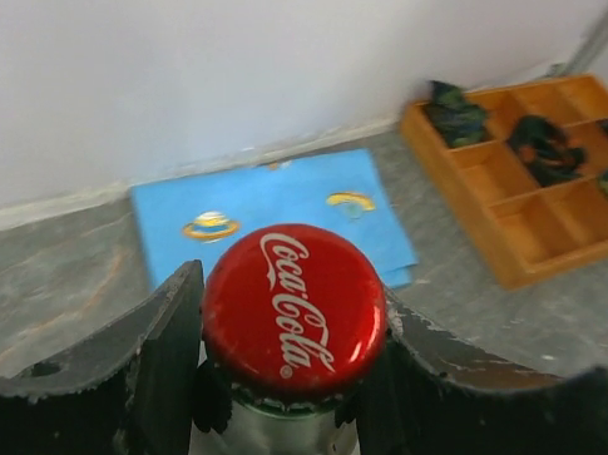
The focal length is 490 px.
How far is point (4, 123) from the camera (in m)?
0.42
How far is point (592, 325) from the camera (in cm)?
54.1
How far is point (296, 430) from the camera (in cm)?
9.8
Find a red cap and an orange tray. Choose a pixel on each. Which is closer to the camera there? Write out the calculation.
Red cap: pixel (295, 301), depth ≈ 9.2 cm
Orange tray: pixel (534, 232), depth ≈ 59.6 cm
Depths: 9.2 < 59.6
Closer to the camera: red cap
